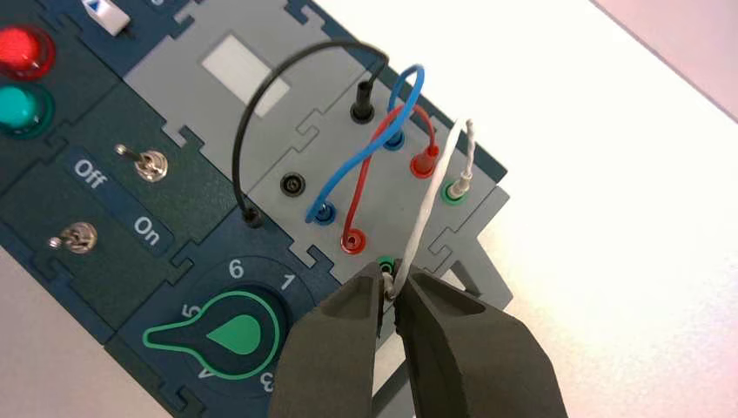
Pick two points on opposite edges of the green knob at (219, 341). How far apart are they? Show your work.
True size ≈ 3.8 cm
Endpoints: (203, 306), (238, 379)
Size in the image = √((238 − 203)² + (379 − 306)²) = 81 px
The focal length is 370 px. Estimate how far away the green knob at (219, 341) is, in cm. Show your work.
Distance = focal length × true size ÷ size in the image = 370 × 3.8 ÷ 81 = 17.4 cm
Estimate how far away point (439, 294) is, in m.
0.103
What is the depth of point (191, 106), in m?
0.208
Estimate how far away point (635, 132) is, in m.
0.306
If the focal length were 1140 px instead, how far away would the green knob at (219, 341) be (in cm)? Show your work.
Distance = focal length × true size ÷ size in the image = 1140 × 3.8 ÷ 81 = 53.5 cm
